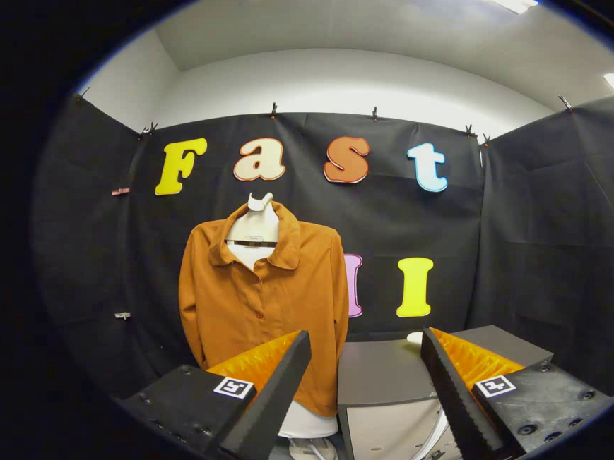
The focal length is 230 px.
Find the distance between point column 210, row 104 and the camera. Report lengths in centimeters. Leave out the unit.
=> 107.5
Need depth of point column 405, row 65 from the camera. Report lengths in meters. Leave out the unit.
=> 1.150
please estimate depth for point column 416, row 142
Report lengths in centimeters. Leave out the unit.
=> 94.5
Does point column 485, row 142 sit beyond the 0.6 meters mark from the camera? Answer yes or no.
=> yes
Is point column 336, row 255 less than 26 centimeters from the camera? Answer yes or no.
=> no
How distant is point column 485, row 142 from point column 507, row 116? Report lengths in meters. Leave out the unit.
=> 0.681
